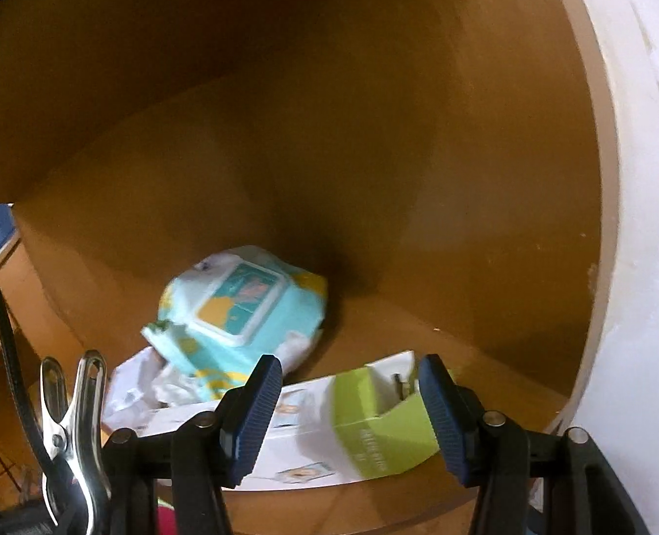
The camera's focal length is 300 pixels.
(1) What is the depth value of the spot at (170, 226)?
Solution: About 38.2 cm.
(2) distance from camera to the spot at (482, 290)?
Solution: About 19.5 cm.
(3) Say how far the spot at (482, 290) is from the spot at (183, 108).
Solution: About 42.0 cm.
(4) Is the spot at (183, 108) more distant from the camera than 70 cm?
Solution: No.
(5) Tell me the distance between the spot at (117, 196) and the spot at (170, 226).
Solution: About 9.3 cm.
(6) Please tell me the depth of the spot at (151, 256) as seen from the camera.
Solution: About 37.7 cm.
